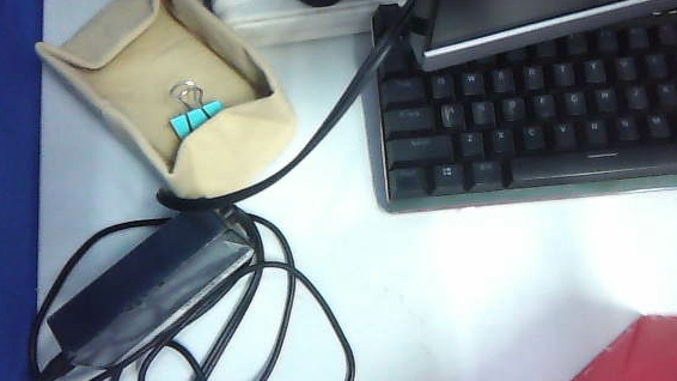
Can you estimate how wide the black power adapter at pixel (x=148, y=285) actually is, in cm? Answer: 4 centimeters
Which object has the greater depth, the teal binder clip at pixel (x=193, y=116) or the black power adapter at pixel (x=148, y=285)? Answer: The teal binder clip
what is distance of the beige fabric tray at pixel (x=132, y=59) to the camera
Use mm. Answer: 367 millimeters
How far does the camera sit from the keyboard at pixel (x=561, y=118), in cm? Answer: 34 centimeters
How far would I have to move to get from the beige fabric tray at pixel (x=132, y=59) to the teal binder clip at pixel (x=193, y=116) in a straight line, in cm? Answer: 7 centimeters
